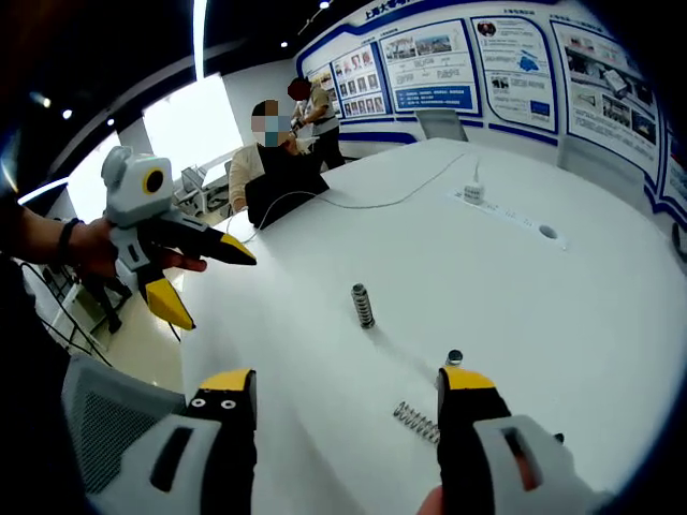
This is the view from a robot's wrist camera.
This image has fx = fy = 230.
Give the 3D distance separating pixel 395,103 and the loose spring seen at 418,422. Approx. 2.968 m.
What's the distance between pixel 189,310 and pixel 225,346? Approx. 0.147 m.
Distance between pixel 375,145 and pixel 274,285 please Approx. 3.220 m.
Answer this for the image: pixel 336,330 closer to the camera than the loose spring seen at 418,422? No.
